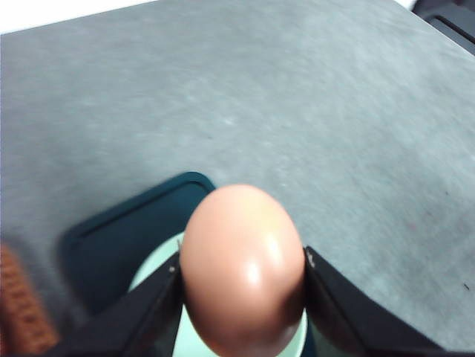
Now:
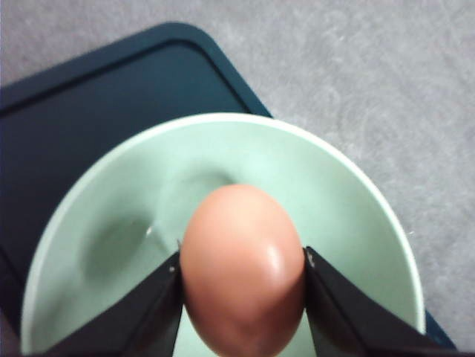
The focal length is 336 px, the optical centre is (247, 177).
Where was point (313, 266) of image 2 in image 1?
on the gripper
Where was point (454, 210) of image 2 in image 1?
[358, 274]
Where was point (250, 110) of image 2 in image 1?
hidden
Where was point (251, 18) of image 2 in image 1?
[232, 165]
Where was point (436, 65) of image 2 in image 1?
[346, 184]
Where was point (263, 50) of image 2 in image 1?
[239, 182]
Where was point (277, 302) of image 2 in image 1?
moved
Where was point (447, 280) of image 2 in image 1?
hidden
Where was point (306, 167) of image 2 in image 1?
hidden
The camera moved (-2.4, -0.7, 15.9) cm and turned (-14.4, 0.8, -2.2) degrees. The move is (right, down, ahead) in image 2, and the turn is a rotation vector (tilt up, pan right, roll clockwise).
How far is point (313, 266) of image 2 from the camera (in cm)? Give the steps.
In image 1: it moves with the camera, so can't triangulate
Depth by eye ≈ 10.8 cm
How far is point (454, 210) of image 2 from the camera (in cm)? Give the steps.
In image 1: (358, 274)
Lens distortion: small
With the camera's turn undone = (358, 274) rotated by (14.4, -0.8, 2.2) degrees = (346, 191)
Parallax in x = 346 - 454 = -108 px
Pixels from centre = 346 - 247 = 99 px
Depth = (focal length × move right - pixels from centre × move ahead) / parallax = (336 × (-2.4) - 99 × 15.9) / (-108) = (-806.4 - 1574.1) / (-108) = -2380.5 / (-108) = 22.0 cm
